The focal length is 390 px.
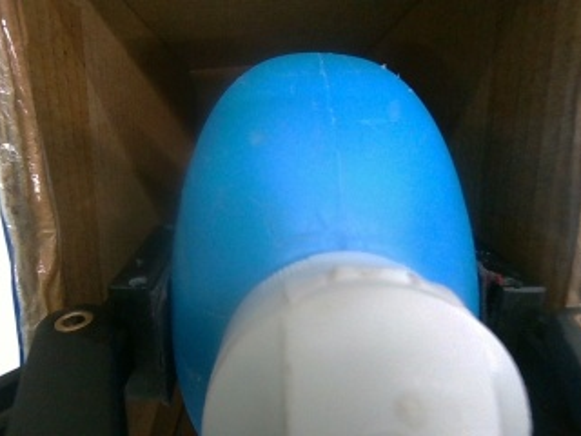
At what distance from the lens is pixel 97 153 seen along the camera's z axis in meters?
0.08

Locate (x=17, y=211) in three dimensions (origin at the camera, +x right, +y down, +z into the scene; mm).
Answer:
(-47, -1, 64)

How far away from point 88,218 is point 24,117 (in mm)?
21

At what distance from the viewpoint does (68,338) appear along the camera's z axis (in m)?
0.06

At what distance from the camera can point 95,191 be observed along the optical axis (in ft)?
0.25

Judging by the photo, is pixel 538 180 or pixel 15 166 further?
pixel 538 180

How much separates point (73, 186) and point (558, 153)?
0.297ft

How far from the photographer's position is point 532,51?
3.29 inches

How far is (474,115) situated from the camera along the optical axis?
9.1 centimetres

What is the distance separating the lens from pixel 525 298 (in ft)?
0.24

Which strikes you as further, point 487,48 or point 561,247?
point 487,48

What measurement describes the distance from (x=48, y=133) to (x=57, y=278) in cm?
2.8

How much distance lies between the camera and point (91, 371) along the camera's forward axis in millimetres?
57

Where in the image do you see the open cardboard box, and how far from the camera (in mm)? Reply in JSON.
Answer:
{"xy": [572, 164], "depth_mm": 74}

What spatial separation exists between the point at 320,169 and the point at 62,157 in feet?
0.15

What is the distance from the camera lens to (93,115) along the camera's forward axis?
0.08m

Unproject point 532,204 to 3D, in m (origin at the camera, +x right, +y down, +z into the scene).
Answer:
(0.050, -0.003, 0.085)
